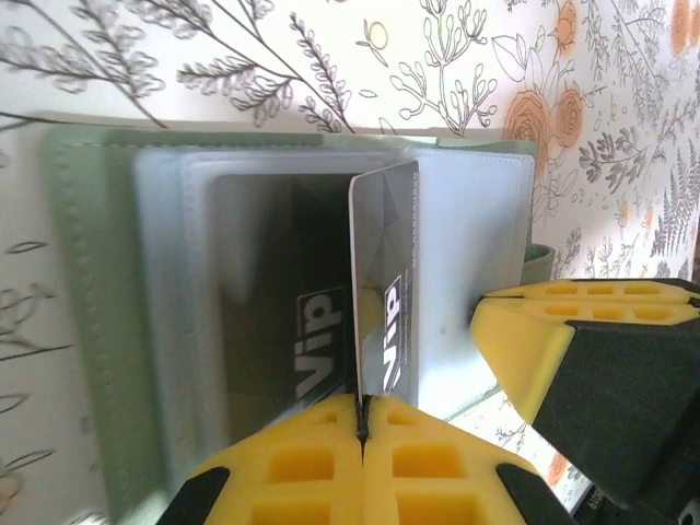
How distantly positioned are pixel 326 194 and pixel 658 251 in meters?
0.35

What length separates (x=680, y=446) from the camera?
0.376 ft

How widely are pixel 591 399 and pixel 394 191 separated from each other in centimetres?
8.2

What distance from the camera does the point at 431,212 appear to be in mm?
129

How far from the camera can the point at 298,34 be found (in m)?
0.10

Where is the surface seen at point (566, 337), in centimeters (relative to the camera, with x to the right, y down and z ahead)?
(6.0, 2.1, 12.0)

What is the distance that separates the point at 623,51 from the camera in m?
0.23

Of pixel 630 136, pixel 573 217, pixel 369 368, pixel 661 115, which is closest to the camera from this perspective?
pixel 369 368

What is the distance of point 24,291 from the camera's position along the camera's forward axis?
7.2 cm

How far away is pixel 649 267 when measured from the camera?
0.33 m

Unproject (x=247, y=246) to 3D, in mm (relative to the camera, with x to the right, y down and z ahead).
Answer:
(-22, -3, 88)

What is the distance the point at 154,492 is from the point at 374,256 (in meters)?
0.07

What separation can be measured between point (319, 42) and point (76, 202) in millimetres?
66

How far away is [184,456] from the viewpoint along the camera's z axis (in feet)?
0.29

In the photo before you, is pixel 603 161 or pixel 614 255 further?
pixel 614 255

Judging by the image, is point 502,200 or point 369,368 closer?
point 369,368

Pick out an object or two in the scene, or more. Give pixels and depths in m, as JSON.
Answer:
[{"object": "flower-printed tablecloth", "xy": [569, 66], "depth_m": 0.191}, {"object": "small sage-green stitched bifold wallet", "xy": [93, 306], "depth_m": 0.078}]

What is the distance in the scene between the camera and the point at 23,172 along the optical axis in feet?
0.23
